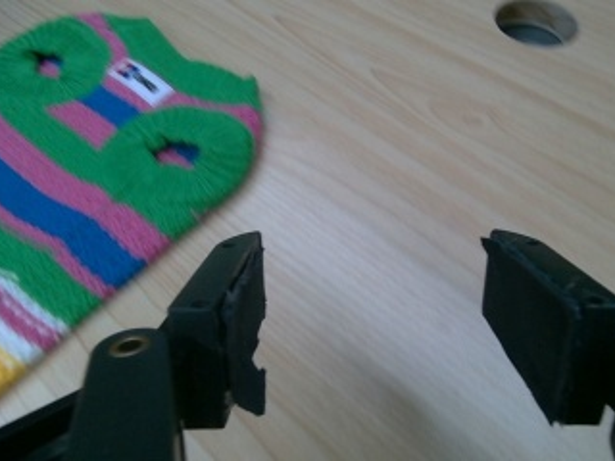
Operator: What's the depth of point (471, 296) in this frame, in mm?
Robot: roughly 158 millimetres
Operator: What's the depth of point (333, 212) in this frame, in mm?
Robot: roughly 183 millimetres
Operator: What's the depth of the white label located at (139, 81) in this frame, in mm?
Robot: roughly 225 millimetres
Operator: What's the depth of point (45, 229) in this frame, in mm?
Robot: roughly 181 millimetres
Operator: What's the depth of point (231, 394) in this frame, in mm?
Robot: roughly 75 millimetres
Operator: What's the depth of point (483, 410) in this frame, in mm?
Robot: roughly 138 millimetres
